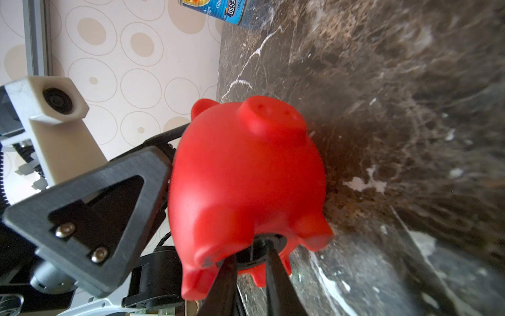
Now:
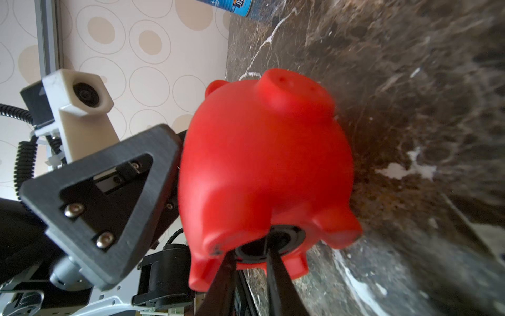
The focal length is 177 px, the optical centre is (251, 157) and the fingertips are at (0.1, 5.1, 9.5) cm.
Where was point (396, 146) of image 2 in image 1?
[358, 163]
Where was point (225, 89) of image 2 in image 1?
[210, 113]
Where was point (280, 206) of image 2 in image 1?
[262, 218]
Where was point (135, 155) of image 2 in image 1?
[126, 176]
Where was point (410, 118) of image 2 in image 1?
[368, 140]
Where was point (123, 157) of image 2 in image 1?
[113, 179]
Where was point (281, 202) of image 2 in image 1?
[263, 215]
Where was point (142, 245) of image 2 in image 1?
[136, 256]
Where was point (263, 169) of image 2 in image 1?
[246, 188]
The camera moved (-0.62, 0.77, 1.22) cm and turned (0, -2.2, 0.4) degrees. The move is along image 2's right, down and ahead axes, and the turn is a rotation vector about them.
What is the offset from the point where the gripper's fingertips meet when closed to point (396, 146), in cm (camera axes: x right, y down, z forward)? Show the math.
Match in image 1: (358, 163)
Lens distortion: small
With the camera's turn undone = (358, 163) rotated by (0, 2.2, -0.4) degrees = (368, 162)
Disparity in x = 368 - 396 = -28 px
Pixels from centre = 368 - 251 = 117 px
Depth = (focal length * move right - pixels from centre * move ahead) / disparity = (177 * (-0.62) - 117 * 1.22) / (-28) = (-109.74 - 142.74) / (-28) = -252.48 / (-28) = 9.0 cm
Right of the camera = (x - centre x) * depth / focal length = (396 - 251) * 9.0 / 177 = 7.4 cm
Down from the camera = (y - centre y) * depth / focal length = (146 - 157) * 9.0 / 177 = -0.6 cm
From the fingertips = (right, down, depth) - fingertips = (7.4, -0.6, 9.0) - (0.1, 5.1, 9.5) = (7.3, -5.7, -0.5) cm
Between the fingers? no
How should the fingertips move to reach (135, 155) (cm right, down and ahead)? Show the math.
Match in image 1: (126, 176)
Lens distortion: small, but non-square pixels can throw off triangulation
Depth ≈ 8.9 cm
Right of the camera = (x - centre x) * depth / focal length = (135 - 251) * 8.9 / 177 = -5.8 cm
Down from the camera = (y - centre y) * depth / focal length = (155 - 157) * 8.9 / 177 = -0.1 cm
From the fingertips = (right, down, depth) - fingertips = (-5.8, -0.1, 8.9) - (0.1, 5.1, 9.5) = (-5.9, -5.2, -0.6) cm
Between the fingers? no
